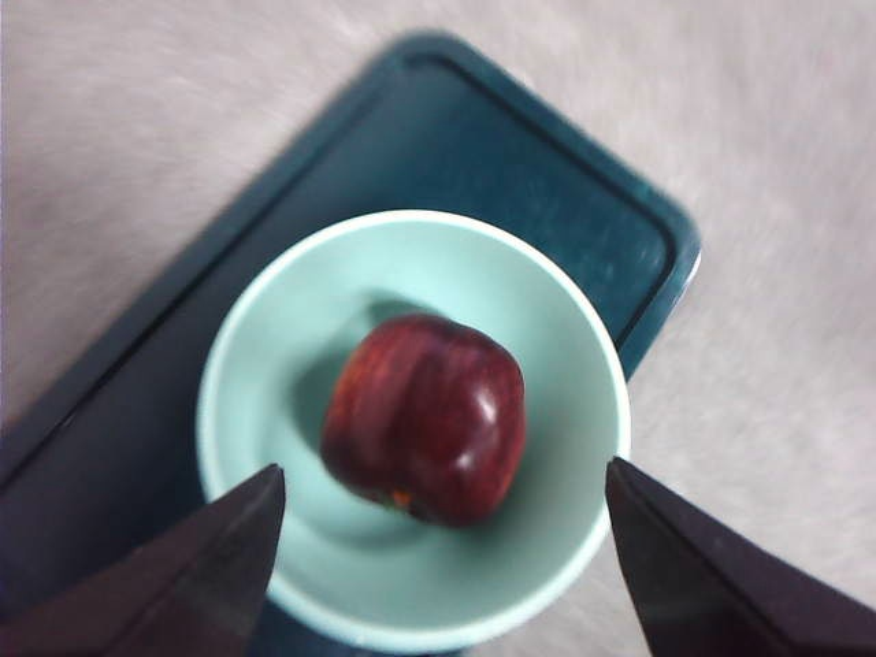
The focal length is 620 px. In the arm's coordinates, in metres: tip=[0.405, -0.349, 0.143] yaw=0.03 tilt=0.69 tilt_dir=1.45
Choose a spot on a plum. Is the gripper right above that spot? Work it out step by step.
Plum: at (426, 418)
Spot straight below the gripper: (425, 499)
Gap right in the image ~ -0.001 m
Gap up in the image ~ 0.023 m
Image right, in the arm's axes = (cos(yaw), sin(yaw)) = (cos(0.03), sin(0.03)) = (1.000, 0.030)
Image up, in the arm's axes = (-sin(yaw), cos(yaw)) = (-0.030, 1.000)
Move = gap right * image right + gap up * image up = -0.001 * (1.000, 0.030) + 0.023 * (-0.030, 1.000) = (-0.002, 0.023) m
Goal = tip + move = (0.405, -0.349) + (-0.002, 0.023) = (0.403, -0.326) m
Distance to move = sqrt((-0.002)**2 + 0.023**2) = 0.023 m
Lined up (within 0.02 m)? 0.023 >= 0.02, so no
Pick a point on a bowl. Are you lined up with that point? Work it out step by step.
Bowl: at (248, 397)
Spot straight below the gripper: (425, 499)
Gap right in the image ~ -0.055 m
Gap up in the image ~ 0.032 m
Image right, in the arm's axes = (cos(yaw), sin(yaw)) = (cos(0.03), sin(0.03)) = (1.000, 0.030)
Image up, in the arm's axes = (-sin(yaw), cos(yaw)) = (-0.030, 1.000)
Move = gap right * image right + gap up * image up = -0.055 * (1.000, 0.030) + 0.032 * (-0.030, 1.000) = (-0.056, 0.030) m
Goal = tip + move = (0.405, -0.349) + (-0.056, 0.030) = (0.349, -0.319) m
Distance to move = sqrt((-0.056)**2 + 0.030**2) = 0.064 m
Lined up (within 0.02 m)? 0.064 >= 0.02, so no
